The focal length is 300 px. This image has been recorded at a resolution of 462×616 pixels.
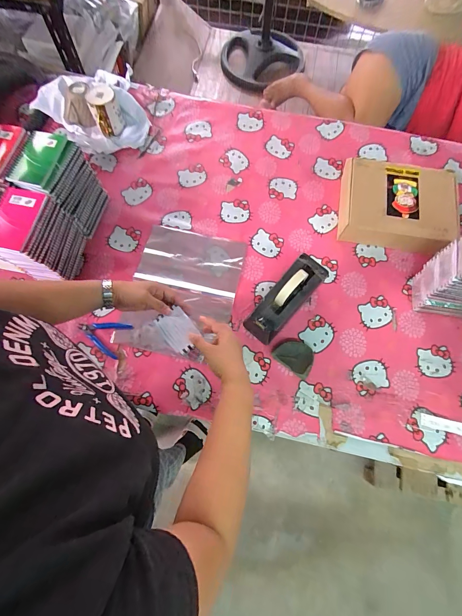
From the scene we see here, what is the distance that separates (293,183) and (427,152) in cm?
40.7

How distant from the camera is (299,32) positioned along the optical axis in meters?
1.489

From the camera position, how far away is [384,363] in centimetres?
68.0

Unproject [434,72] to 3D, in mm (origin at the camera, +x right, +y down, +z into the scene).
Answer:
(824, -951, 1197)

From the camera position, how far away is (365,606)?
1.064m

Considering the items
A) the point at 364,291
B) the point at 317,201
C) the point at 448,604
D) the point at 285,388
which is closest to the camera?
the point at 285,388

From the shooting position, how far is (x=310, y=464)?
116.7cm

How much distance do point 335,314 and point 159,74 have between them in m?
1.494

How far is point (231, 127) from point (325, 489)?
133.0 cm

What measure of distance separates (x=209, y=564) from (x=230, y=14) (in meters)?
1.999

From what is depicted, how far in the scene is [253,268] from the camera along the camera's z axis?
2.455ft

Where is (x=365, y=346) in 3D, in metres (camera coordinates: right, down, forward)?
(0.314, 0.090, 0.692)

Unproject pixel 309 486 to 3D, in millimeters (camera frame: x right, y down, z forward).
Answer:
(315, 716, 1189)

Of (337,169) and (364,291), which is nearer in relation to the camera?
(364,291)

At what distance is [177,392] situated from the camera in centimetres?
65.3

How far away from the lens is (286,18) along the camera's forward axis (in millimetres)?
1403

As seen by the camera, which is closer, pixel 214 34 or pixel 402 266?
pixel 402 266

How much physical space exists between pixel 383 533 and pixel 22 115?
6.170 ft

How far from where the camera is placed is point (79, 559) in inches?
6.54

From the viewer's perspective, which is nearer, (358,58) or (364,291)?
(364,291)

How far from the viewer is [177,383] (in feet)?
2.165

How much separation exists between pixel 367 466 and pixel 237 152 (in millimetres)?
1320

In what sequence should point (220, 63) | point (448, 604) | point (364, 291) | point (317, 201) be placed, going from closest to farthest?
1. point (364, 291)
2. point (317, 201)
3. point (448, 604)
4. point (220, 63)
